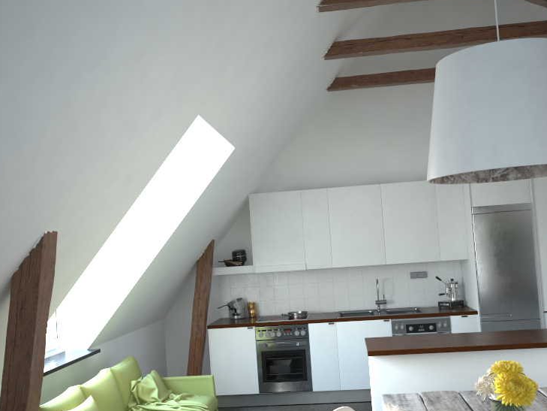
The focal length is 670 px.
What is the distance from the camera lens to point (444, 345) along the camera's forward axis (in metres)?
4.89

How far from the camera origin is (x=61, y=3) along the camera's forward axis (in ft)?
7.33

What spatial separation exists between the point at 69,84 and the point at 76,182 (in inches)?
30.1

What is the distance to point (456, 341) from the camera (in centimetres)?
504

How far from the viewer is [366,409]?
6.81 m

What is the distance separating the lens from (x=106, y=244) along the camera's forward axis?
573cm

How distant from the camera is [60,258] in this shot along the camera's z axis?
373 cm

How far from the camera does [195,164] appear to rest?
18.7 ft

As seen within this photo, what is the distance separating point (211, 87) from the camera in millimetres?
4114

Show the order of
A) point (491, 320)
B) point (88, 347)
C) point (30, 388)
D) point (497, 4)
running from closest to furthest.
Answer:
point (30, 388)
point (88, 347)
point (491, 320)
point (497, 4)

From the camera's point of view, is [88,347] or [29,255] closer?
[29,255]

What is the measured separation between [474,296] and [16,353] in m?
5.19

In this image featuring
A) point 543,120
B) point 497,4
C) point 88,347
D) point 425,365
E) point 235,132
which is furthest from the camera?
point 497,4

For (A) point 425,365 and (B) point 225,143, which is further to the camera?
(B) point 225,143

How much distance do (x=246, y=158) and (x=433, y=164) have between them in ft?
11.9

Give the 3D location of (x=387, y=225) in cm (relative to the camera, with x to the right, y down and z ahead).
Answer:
(128, 22, 747)

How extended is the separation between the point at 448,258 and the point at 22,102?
5.81m

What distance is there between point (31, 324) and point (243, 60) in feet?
6.92

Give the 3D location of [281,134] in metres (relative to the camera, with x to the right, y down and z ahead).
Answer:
(0.08, -0.75, 7.07)

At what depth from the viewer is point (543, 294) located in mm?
6978

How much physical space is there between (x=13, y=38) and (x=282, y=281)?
6.14 m

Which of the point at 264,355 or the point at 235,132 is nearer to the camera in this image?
the point at 235,132

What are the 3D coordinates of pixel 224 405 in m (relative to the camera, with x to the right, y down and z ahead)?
(-0.54, 2.21, 7.31)
